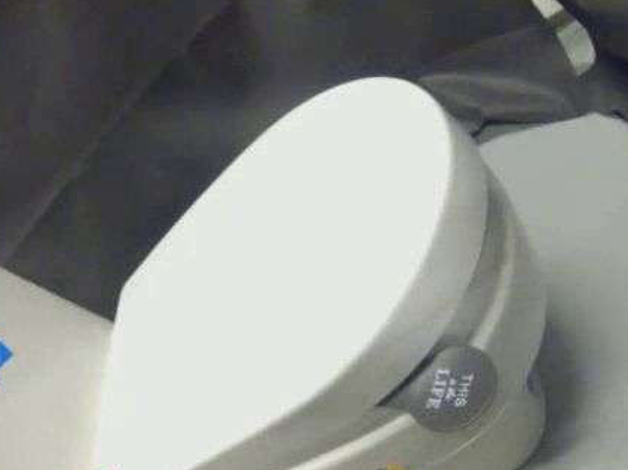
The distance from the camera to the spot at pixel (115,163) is 967 millimetres.
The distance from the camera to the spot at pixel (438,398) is 218 millimetres.
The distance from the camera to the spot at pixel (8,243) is 960 millimetres.
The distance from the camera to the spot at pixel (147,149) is 976 millimetres.
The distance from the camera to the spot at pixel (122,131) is 932 millimetres.
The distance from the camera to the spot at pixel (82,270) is 1090 millimetres.
